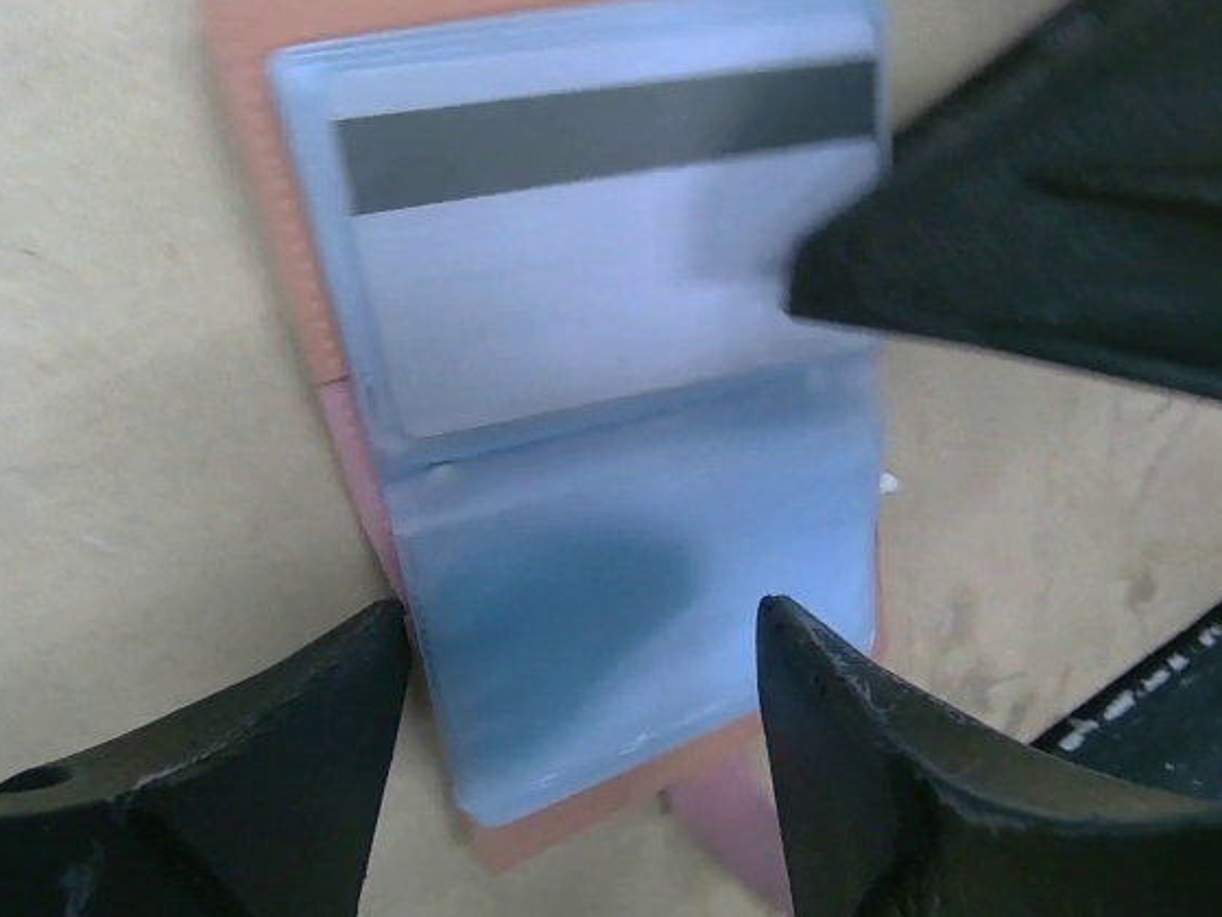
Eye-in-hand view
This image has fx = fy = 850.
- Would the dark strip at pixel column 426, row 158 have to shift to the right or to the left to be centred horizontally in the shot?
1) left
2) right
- 2
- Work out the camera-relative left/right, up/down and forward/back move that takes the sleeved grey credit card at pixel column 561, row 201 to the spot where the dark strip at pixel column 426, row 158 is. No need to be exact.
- Left: 18 mm, up: 4 mm, back: 8 mm
